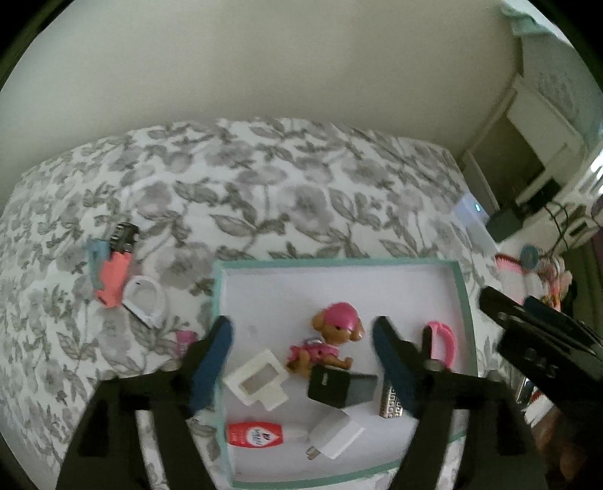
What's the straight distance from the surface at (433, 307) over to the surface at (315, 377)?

approx. 17.8 cm

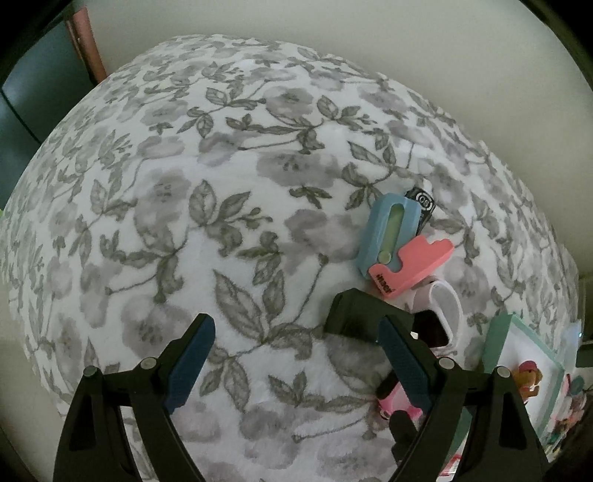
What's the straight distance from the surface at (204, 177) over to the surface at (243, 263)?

approx. 9.3 cm

